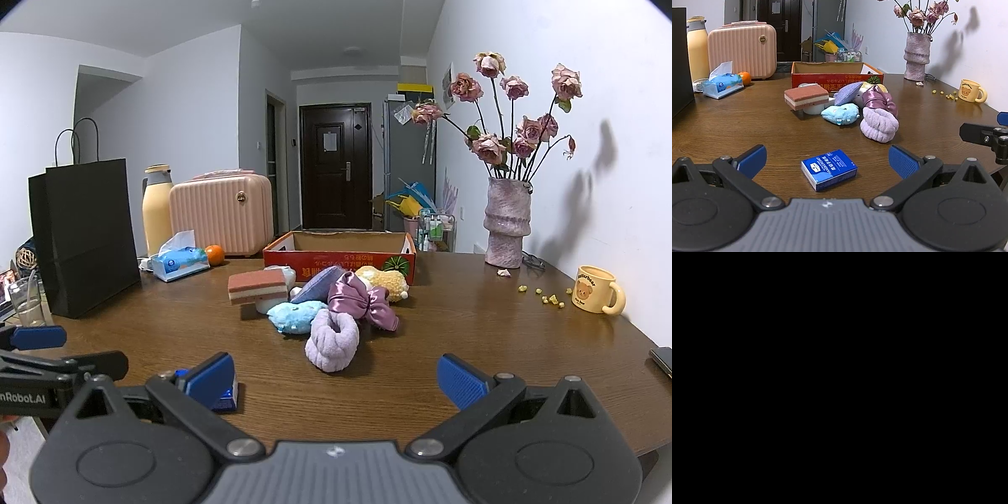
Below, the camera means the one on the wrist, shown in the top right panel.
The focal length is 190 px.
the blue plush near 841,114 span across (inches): 1.8
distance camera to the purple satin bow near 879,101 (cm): 45.6
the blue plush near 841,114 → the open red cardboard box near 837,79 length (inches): 9.2
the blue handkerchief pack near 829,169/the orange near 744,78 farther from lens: orange
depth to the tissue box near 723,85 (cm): 58.7
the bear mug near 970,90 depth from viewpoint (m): 0.634
